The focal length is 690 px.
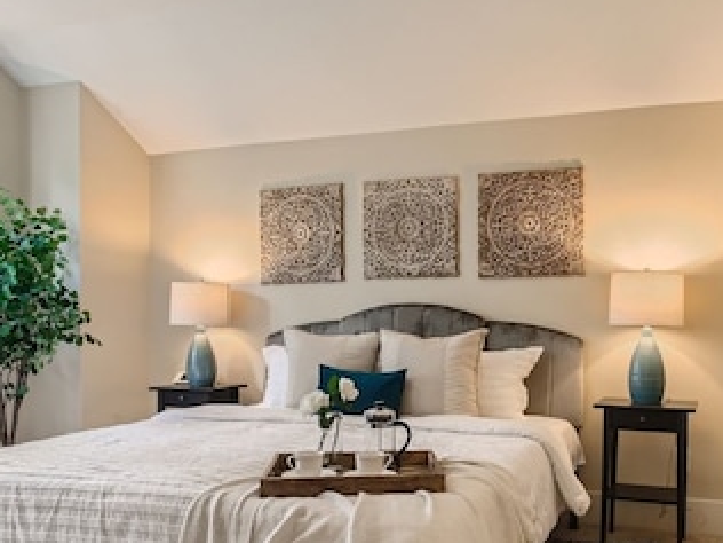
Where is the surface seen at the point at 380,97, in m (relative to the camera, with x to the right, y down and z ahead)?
(0.14, -1.05, 4.32)

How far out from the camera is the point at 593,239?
3.91 m

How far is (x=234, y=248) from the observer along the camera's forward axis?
198 inches

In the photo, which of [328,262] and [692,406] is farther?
[328,262]

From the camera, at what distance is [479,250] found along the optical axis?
4.19 metres

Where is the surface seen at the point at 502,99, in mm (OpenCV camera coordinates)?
(841, -1000, 4060)

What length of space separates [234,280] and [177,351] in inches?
27.5

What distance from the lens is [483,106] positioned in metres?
4.14

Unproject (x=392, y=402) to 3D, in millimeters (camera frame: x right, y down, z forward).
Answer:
(174, 684, 3594)

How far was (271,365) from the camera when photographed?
4.33m

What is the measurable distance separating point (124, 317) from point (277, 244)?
47.7 inches

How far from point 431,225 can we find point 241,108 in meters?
1.47

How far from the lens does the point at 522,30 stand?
143 inches

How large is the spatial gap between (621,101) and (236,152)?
2627 mm

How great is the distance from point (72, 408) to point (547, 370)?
3.08 m

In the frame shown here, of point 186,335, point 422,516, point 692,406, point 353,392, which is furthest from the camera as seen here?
point 186,335

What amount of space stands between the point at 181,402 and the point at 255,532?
109 inches

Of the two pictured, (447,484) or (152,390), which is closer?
(447,484)

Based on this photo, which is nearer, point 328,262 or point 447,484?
point 447,484

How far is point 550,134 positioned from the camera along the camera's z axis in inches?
160

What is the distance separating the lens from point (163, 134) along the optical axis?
5160 mm

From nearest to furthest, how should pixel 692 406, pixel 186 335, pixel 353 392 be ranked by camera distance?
pixel 353 392 → pixel 692 406 → pixel 186 335

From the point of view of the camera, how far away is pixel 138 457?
8.50 feet
